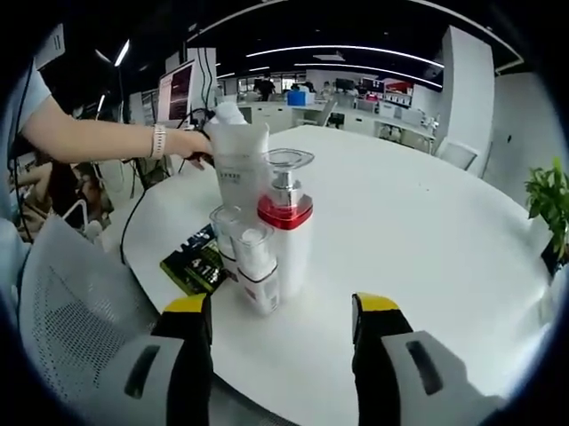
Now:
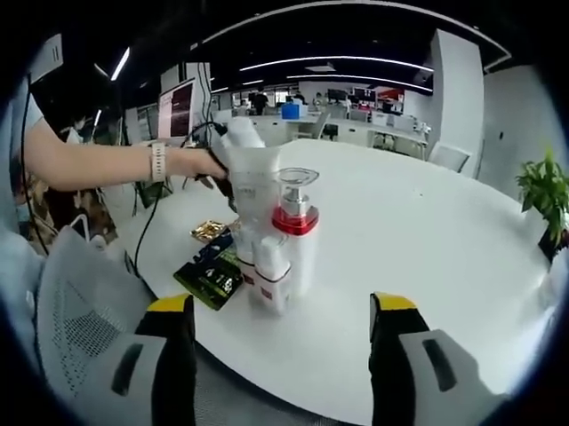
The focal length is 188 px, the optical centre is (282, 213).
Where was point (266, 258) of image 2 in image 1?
[246, 255]
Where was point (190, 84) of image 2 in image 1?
[190, 66]
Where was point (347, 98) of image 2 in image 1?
[354, 88]
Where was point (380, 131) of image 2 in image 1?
[387, 123]
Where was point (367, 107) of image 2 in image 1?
[375, 98]
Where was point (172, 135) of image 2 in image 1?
[172, 118]
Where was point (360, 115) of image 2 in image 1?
[367, 106]
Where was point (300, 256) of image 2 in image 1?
[289, 253]
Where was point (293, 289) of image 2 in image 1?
[281, 289]
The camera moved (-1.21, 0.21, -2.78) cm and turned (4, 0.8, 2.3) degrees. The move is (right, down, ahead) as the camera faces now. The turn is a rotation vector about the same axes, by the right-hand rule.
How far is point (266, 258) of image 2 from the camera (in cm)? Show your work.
In image 1: (246, 255)
Lens distortion: small
Without the rotation = (246, 255) rotated by (-4, -0.8, -2.3) degrees = (245, 271)
Disparity in x = 245 - 266 = -21 px
Pixels from centre = 245 - 282 = -37 px
Depth = (focal length * move right - pixels from centre * move ahead) / disparity = (188 * (-1.21) - (-37) * (-2.78)) / (-21) = (-227.48 - 102.86) / (-21) = -330.34 / (-21) = 15.7 cm
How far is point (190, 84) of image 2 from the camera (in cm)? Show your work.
In image 1: (190, 66)
Lens distortion: too large to triangulate
Estimated depth: about 46.3 cm
